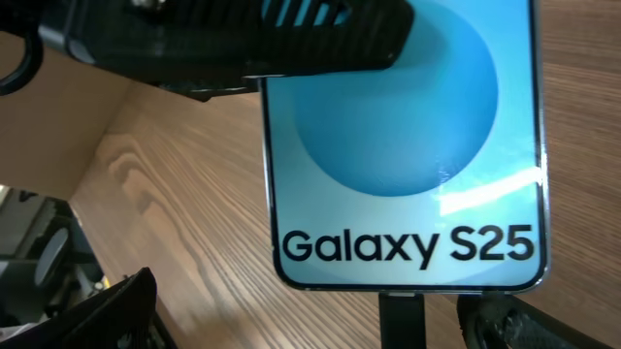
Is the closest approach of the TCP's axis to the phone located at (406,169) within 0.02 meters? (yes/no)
No
